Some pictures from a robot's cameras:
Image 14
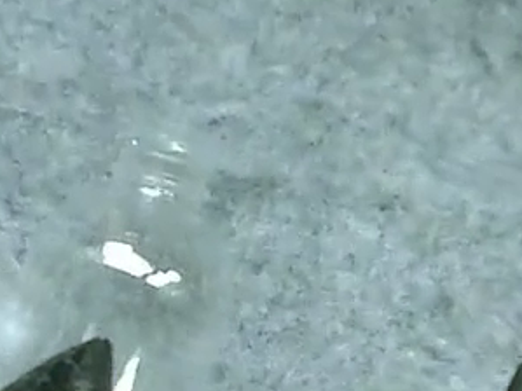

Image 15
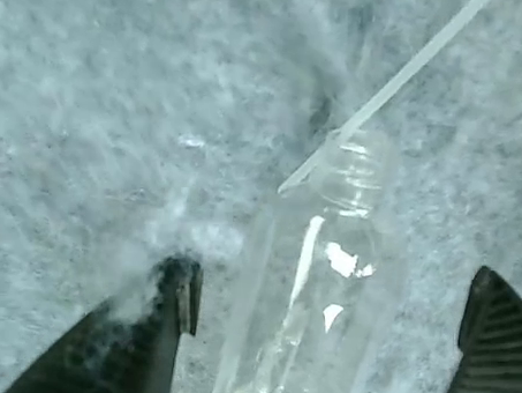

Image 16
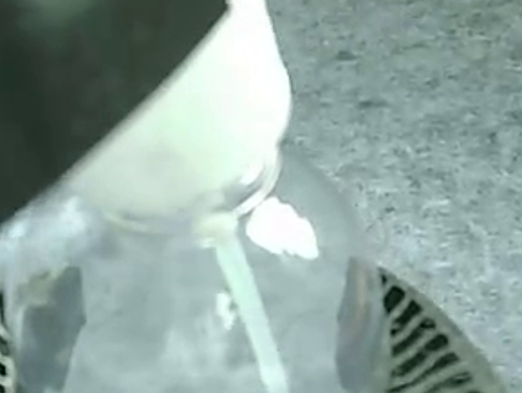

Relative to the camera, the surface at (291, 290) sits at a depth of 0.096 m.
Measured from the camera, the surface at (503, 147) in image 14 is 0.174 m away.
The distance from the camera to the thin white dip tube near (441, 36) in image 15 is 0.129 m.
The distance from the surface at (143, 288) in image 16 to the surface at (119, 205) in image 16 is 0.011 m.
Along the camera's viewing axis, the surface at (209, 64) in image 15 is 0.135 m out.
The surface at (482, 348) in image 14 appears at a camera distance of 0.175 m.
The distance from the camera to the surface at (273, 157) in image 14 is 0.174 m.
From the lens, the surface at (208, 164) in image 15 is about 0.148 m away.
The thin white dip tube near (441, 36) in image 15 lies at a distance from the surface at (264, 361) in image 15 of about 0.112 m.
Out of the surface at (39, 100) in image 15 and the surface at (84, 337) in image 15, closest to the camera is the surface at (84, 337) in image 15.
